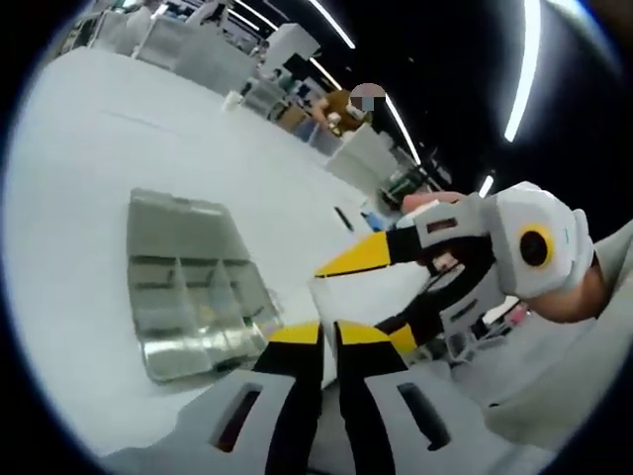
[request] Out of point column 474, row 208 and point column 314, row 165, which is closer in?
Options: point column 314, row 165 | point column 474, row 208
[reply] point column 474, row 208
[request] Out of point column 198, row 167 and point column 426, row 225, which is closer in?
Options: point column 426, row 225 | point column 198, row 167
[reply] point column 426, row 225
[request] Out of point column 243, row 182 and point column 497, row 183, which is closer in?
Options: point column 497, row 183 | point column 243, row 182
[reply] point column 243, row 182
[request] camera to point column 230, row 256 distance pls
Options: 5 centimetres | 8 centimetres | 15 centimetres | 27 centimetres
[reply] 27 centimetres
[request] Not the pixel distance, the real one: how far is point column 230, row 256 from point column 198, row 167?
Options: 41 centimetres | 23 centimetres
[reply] 23 centimetres
